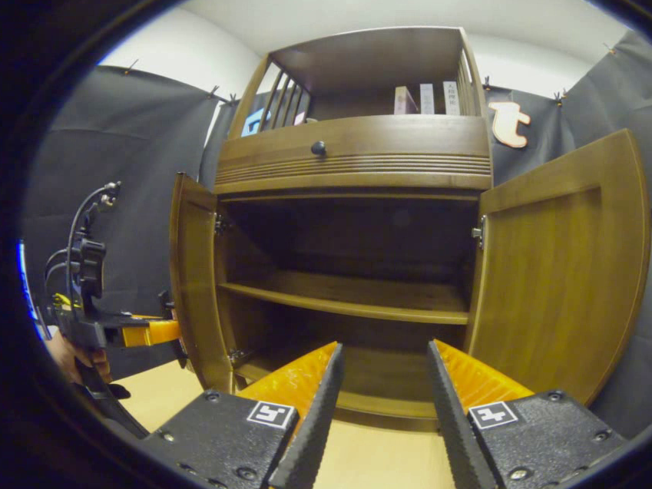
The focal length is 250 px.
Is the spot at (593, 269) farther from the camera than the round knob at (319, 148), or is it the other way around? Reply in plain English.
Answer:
The round knob at (319, 148) is the more distant one.
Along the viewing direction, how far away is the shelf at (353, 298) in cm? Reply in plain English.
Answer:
49.0 centimetres, roughly.
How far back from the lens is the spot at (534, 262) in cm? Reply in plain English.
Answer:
About 16.3 centimetres from the camera.
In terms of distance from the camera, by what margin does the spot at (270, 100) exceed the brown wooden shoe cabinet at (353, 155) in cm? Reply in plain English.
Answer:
20.2 centimetres, approximately.
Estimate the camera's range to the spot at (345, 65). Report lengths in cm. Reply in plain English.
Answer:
Depth: 60.9 centimetres.
